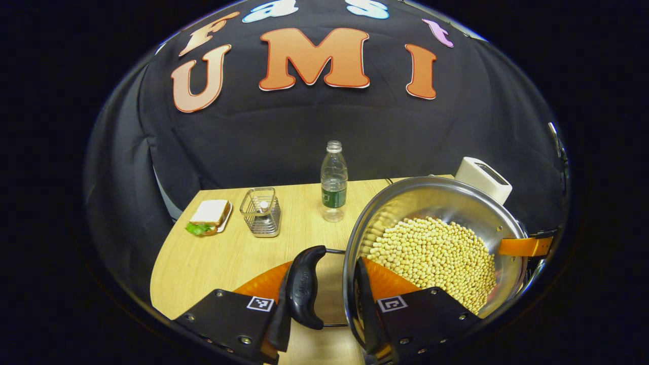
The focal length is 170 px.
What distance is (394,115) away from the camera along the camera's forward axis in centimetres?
49.2

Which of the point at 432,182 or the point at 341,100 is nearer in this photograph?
the point at 432,182

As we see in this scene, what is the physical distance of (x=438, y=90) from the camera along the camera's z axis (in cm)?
38.5

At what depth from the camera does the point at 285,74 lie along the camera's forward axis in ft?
1.236

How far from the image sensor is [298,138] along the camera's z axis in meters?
0.529

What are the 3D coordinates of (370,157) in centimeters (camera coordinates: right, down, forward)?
(17.4, -11.5, 58.2)

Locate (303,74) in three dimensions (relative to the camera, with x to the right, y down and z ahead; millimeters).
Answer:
(-60, -378, 381)

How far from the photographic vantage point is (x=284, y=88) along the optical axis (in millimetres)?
413

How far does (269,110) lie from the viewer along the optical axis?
0.458m

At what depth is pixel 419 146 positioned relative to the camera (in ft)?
1.811

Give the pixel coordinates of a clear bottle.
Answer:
(333,182)

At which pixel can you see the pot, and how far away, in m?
[431,203], 0.196 m

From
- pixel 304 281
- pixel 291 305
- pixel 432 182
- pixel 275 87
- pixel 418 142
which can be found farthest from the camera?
pixel 418 142

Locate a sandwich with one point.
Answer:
(208,215)

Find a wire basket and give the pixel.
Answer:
(261,212)

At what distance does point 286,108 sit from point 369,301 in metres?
0.552

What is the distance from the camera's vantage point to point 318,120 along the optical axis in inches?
19.61

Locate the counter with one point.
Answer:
(212, 258)

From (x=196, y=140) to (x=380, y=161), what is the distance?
2.378ft

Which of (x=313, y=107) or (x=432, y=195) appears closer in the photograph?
(x=432, y=195)

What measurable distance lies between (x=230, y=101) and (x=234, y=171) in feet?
1.021

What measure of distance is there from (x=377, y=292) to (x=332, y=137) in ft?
1.742
